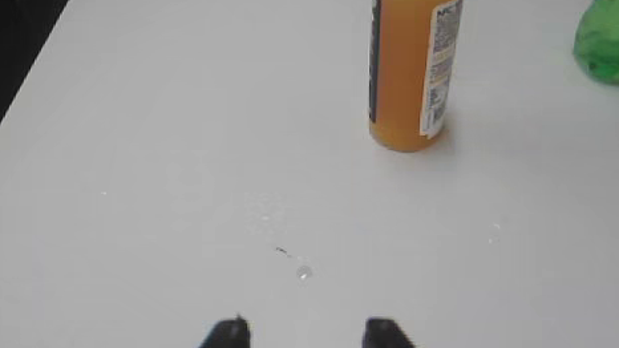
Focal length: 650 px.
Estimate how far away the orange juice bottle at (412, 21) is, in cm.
36.3
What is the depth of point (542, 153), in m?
0.44
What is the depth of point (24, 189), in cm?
45.7
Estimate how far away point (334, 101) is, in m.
0.49
